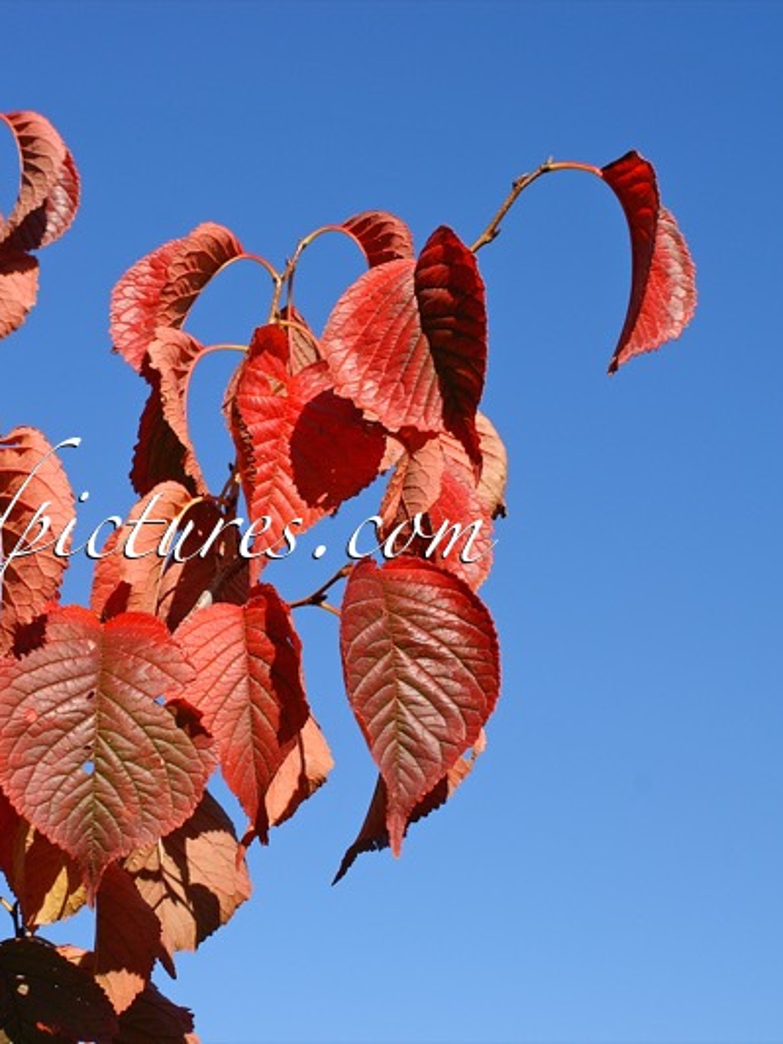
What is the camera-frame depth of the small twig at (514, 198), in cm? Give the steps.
Edges: (469, 246), (594, 164)
Physical size across the view ≈ 6.5 cm
Size in the image = √((594 - 469)² + (246 - 164)²) = 149 px
Focal length ≈ 2270 px
Distance from the camera = focal length × physical size / size in the image = 2270 × 6.5 / 149 = 99.0 cm
